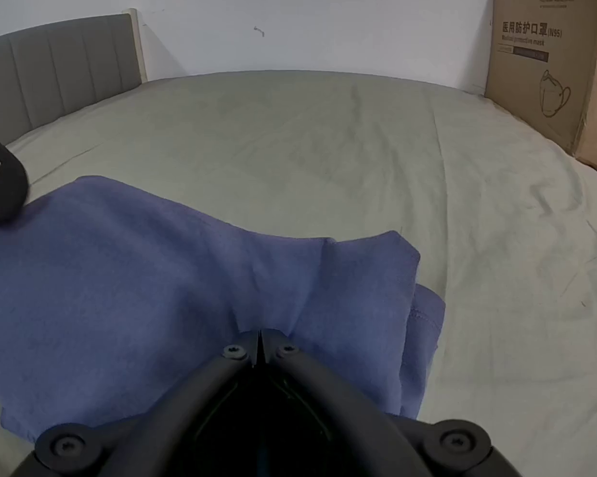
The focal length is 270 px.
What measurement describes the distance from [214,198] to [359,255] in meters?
0.140

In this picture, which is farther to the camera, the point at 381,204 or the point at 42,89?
the point at 42,89

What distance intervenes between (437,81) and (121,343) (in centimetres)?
119.4

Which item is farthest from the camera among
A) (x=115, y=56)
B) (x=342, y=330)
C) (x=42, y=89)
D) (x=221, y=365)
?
(x=115, y=56)

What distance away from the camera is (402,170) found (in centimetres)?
26.4

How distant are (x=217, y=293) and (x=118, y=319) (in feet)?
0.157

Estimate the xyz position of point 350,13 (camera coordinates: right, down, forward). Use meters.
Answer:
(0.219, -0.813, 0.766)

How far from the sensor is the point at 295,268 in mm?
131

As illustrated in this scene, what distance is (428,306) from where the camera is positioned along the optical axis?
126mm

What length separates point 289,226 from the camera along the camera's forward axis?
0.640 ft

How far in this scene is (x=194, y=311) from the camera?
115 mm

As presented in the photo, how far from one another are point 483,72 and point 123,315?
1271mm

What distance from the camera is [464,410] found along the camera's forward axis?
100 mm

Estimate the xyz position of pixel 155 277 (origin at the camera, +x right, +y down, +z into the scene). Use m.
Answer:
(-0.067, 0.019, 0.116)

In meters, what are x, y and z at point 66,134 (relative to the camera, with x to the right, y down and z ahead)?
(-0.495, -0.216, 0.412)

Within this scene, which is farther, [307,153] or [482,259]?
[307,153]

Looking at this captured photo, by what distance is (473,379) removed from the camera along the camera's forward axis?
11.1cm

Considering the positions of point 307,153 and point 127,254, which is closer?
point 127,254

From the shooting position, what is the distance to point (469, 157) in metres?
0.306

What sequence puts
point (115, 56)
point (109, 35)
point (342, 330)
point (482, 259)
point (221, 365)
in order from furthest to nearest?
point (115, 56)
point (109, 35)
point (482, 259)
point (342, 330)
point (221, 365)

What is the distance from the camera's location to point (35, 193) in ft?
0.750

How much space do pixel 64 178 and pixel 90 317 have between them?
281mm

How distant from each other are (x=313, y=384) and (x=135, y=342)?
3.06 inches
